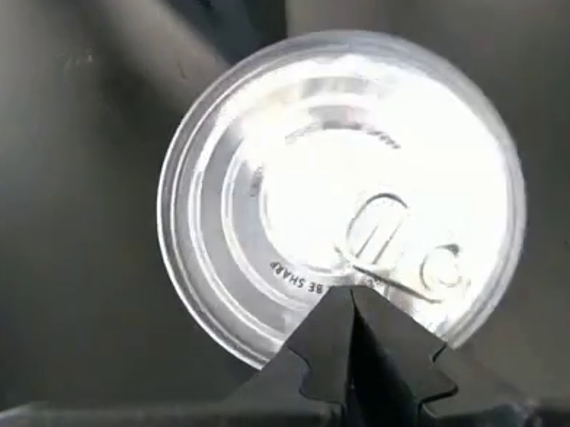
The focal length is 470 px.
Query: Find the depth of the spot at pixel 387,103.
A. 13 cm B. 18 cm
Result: A
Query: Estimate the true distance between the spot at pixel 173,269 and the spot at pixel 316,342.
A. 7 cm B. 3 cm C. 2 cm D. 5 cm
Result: A
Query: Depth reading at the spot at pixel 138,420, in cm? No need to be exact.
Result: 3 cm
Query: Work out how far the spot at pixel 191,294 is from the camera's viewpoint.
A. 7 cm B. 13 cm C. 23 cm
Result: B
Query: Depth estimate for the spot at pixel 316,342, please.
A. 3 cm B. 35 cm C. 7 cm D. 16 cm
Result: C
